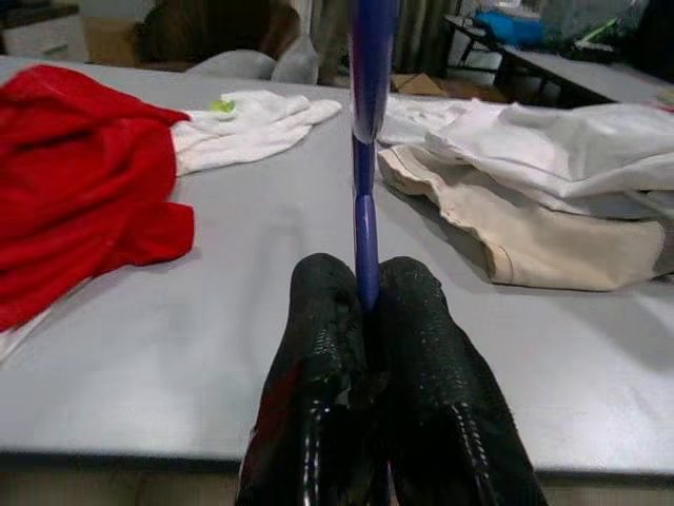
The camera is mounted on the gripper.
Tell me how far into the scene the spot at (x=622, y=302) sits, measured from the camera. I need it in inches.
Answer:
Maybe 12.8 in.
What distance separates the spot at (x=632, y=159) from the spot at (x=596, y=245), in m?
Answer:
About 0.071 m.
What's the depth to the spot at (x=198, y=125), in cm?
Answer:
Estimated at 48.6 cm.
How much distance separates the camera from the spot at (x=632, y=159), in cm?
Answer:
It's 33.7 cm away.
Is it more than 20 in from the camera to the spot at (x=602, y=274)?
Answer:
no
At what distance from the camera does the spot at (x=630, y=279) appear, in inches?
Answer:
Roughly 13.2 in from the viewpoint.
